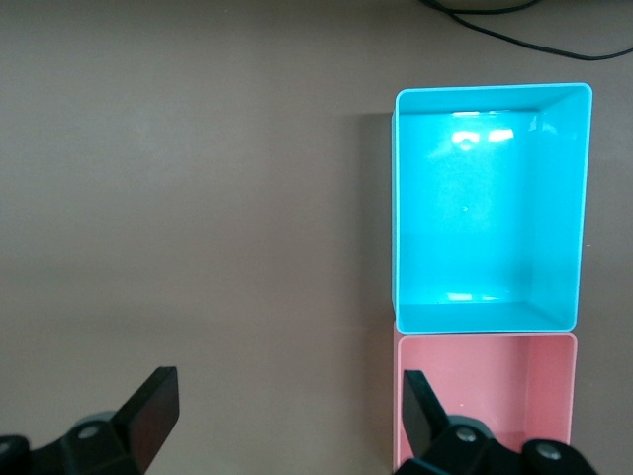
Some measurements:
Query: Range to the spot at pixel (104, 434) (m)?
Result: ~0.106 metres.
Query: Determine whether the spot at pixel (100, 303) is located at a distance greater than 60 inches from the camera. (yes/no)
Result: No.
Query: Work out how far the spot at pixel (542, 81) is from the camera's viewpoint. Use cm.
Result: ~56.2 centimetres.
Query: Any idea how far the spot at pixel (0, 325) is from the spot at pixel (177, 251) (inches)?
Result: ~13.4 inches.
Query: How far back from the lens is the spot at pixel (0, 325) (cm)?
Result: ~64.7 centimetres.
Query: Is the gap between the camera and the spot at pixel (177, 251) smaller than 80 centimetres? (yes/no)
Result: Yes.
